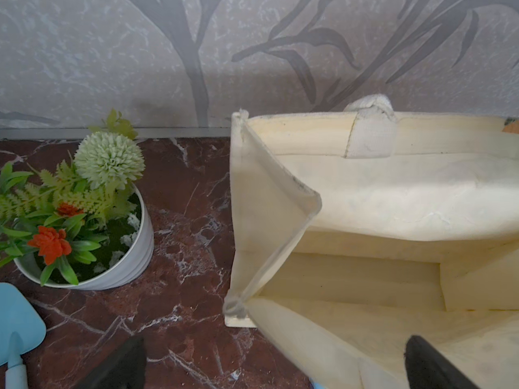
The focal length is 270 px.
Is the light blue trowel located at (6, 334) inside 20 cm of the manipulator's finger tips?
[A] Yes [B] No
[B] No

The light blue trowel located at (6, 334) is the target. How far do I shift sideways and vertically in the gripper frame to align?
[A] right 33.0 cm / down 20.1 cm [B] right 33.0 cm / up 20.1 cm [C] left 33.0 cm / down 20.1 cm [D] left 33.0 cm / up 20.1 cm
[C] left 33.0 cm / down 20.1 cm

